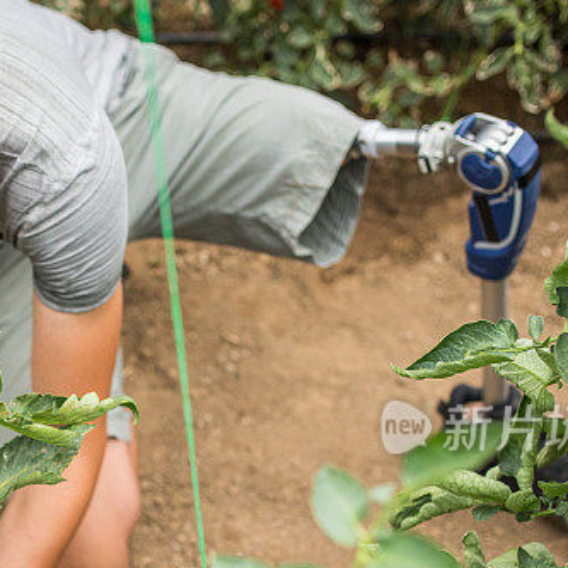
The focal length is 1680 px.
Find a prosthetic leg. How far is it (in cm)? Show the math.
Position in the image: (490, 214)
Edge pixels: (463, 118), (510, 411)
Span in pixels = √((510 - 463)² + (411 - 118)²) = 297 px
Real span ≈ 32.6 cm
Distance = focal length × real span / span in pixels = 1680 × 32.6 / 297 = 184.4 cm
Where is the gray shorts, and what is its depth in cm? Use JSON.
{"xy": [214, 197], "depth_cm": 203.3}
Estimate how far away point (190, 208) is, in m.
2.045
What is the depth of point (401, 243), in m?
2.357
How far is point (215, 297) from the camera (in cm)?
233.6
